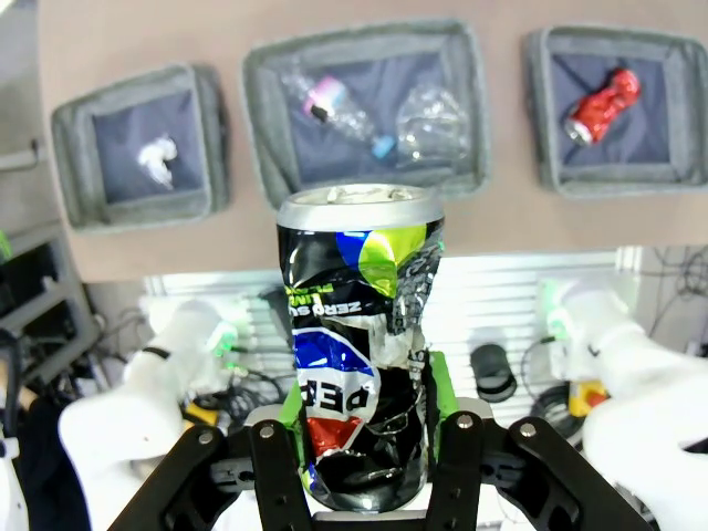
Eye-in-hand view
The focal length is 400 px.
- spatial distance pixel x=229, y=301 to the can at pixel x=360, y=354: 0.741 m.
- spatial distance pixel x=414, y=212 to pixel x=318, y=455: 0.082 m.
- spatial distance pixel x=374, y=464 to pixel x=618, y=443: 0.457 m.
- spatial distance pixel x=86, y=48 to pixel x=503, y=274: 0.872 m.
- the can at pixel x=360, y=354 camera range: 0.110 m.
